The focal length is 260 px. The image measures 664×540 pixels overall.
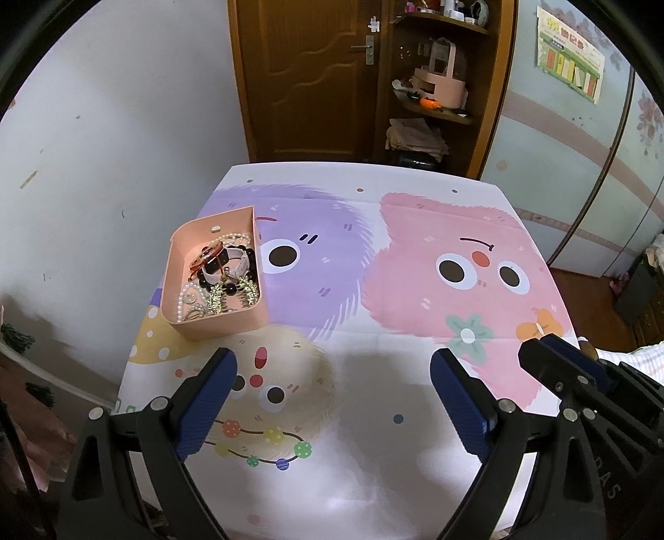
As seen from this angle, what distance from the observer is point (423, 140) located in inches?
42.92

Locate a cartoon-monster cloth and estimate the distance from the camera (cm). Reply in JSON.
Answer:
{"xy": [415, 258], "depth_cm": 35.9}

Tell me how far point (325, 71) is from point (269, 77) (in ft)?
1.11

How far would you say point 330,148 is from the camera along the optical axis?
60.69 inches

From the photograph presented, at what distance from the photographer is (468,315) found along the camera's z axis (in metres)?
0.30

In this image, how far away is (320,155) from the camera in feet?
5.22

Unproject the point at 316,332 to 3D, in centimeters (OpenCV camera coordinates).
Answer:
(-1.6, 5.7, 29.0)

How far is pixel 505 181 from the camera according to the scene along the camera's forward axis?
2.874ft

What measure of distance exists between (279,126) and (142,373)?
5.393 feet

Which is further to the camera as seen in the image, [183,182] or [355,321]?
[183,182]

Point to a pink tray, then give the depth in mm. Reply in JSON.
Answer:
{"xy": [220, 326], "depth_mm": 267}

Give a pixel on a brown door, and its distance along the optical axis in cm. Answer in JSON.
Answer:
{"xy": [307, 75], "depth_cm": 113.4}

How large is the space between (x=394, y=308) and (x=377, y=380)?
0.10 m

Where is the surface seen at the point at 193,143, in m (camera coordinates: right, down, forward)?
(-0.647, -0.659, 0.957)

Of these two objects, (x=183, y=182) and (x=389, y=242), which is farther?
(x=183, y=182)

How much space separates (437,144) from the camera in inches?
42.47

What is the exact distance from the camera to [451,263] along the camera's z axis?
0.36 metres

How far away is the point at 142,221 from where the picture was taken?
2.500ft

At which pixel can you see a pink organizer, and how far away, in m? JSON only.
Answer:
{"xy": [440, 83], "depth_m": 0.725}

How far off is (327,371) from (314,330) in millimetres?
52

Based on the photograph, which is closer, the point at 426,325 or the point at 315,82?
the point at 426,325
